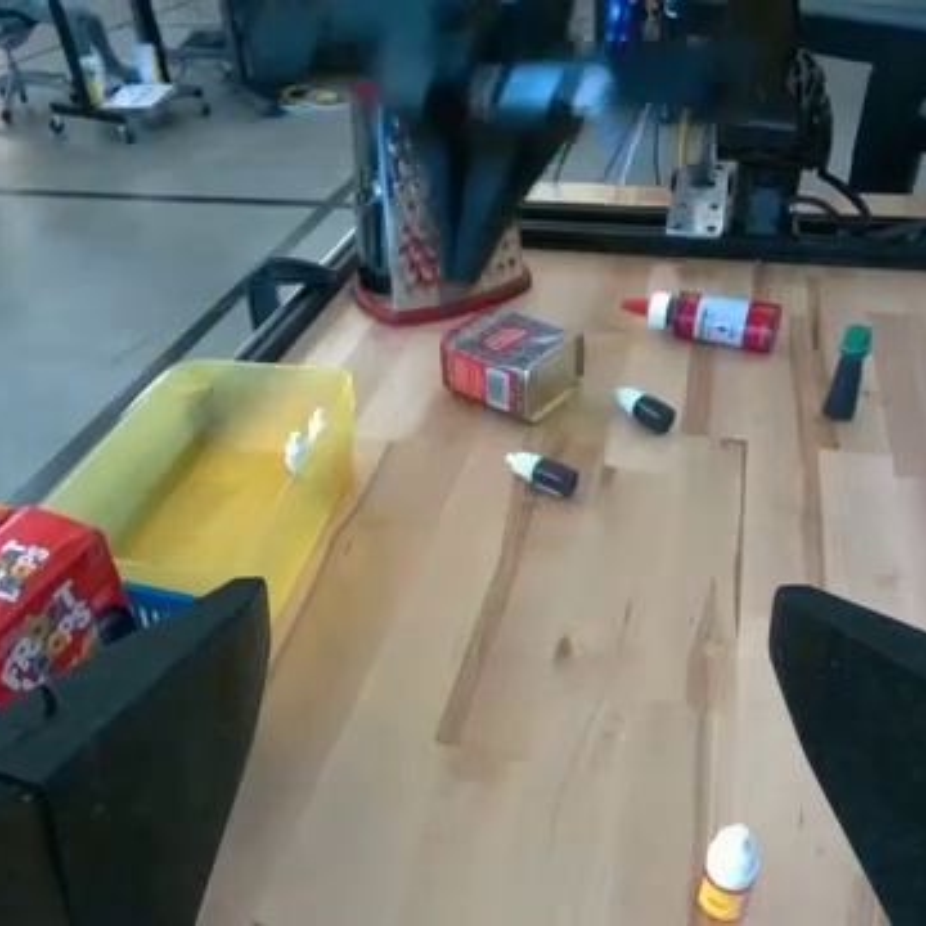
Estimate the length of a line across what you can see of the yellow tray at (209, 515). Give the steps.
Physical span ≈ 13.7 cm
Edges: (99, 445), (337, 499)
Apparent span = sqrt((337 - 99)^2 + (499 - 445)^2) = 244 px
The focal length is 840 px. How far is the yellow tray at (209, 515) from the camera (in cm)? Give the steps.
Distance = focal length * physical span / apparent span = 840 * 13.7 / 244 = 47.2 cm
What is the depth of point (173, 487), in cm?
48.7
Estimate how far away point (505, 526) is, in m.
0.437
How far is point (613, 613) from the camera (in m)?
0.390
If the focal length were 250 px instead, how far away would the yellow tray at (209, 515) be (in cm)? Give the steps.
Distance = focal length * physical span / apparent span = 250 * 13.7 / 244 = 14.0 cm
